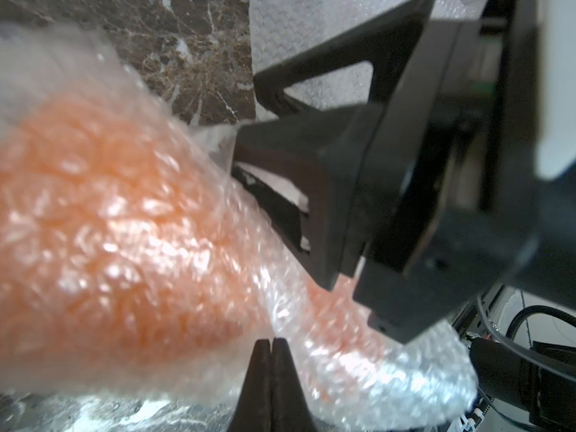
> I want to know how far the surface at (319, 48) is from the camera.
Roughly 4.1 in.
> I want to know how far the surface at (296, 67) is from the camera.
Roughly 4.3 in.
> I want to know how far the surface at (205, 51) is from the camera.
Roughly 6.4 in.
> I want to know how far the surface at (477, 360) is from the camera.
Roughly 13.1 in.
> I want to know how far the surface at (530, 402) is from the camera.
Roughly 11.5 in.
